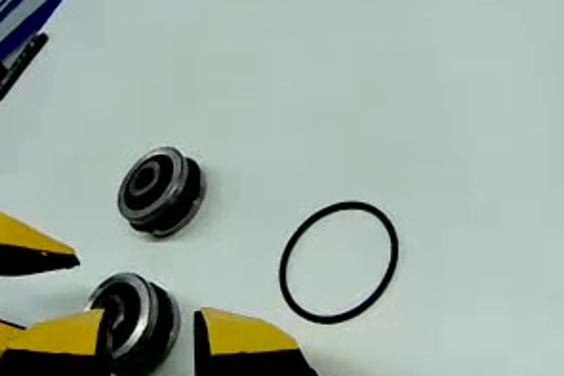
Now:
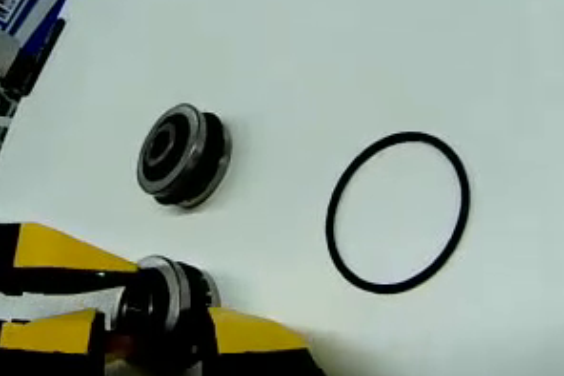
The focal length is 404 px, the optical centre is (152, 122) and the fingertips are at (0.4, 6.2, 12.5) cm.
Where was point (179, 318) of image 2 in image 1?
[145, 330]
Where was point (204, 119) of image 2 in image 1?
[186, 163]
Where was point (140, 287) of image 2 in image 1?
[112, 297]
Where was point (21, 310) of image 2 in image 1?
out of view
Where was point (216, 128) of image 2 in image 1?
[194, 173]
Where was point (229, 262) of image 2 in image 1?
[191, 287]
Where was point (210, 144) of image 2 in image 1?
[188, 185]
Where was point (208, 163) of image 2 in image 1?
[184, 201]
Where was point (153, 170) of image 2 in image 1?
[135, 200]
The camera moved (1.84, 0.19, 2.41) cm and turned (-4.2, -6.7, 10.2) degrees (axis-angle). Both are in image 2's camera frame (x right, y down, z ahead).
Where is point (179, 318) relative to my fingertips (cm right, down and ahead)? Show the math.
Match in image 1: (145, 330)
Lens distortion: significant, but it mostly cancels in the depth
Corrected for the turn = (145, 330) rotated by (4.2, 6.7, -10.2) degrees = (225, 290)
Disparity in x = 225 - 179 = 46 px
Pixels from centre = 225 - 152 = 73 px
Depth = (focal length * move right - pixels from centre * move ahead) / disparity = (404 * 1.84 - 73 * 2.41) / 46 = (743.36 - 175.93) / 46 = 567.43 / 46 = 12.3 cm
Right of the camera ≈ 0.9 cm
Down from the camera ≈ 6.5 cm
From the fingertips = (right, down, depth) - fingertips = (0.9, 6.5, 12.3) - (0.4, 6.2, 12.5) = (0.5, 0.3, -0.2) cm
Between the fingers? yes
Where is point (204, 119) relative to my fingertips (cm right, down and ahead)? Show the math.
Match in image 1: (186, 163)
Lens distortion: small
Corrected for the turn = (186, 163) rotated by (4.2, 6.7, -10.2) degrees = (238, 123)
Disparity in x = 238 - 204 = 34 px
Pixels from centre = 238 - 152 = 86 px
Depth = (focal length * move right - pixels from centre * move ahead) / disparity = (404 * 1.84 - 86 * 2.41) / 34 = (743.36 - 207.26) / 34 = 536.1 / 34 = 15.8 cm
Right of the camera = (x - centre x) * depth / focal length = (204 - 152) * 15.8 / 404 = 2.0 cm
Down from the camera = (y - centre y) * depth / focal length = (119 - 122) * 15.8 / 404 = -0.1 cm
From the fingertips = (right, down, depth) - fingertips = (2.0, -0.1, 15.8) - (0.4, 6.2, 12.5) = (1.6, -6.3, 3.3) cm
Between the fingers? no
